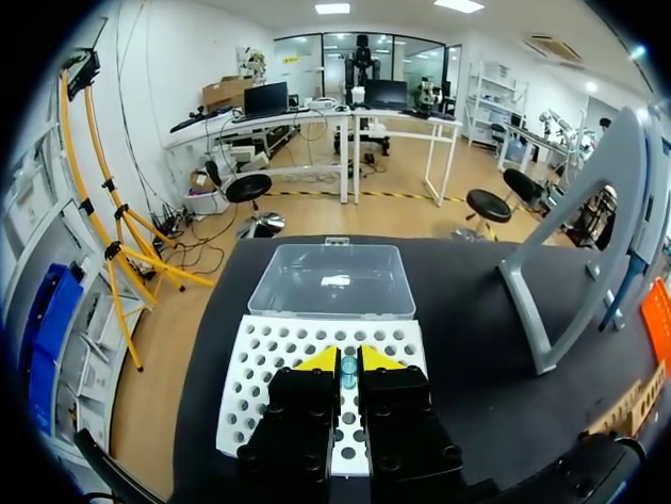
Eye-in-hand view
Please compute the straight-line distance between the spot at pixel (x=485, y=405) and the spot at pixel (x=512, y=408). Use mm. ~37 millimeters.
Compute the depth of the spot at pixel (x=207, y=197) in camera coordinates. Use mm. ~1656 millimeters.
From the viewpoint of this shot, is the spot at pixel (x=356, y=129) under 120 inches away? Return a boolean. True
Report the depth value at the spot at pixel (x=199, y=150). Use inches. ~81 inches.
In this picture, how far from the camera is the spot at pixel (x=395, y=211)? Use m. ~1.70 meters.
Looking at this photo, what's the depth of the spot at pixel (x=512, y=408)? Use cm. ~13 centimeters.
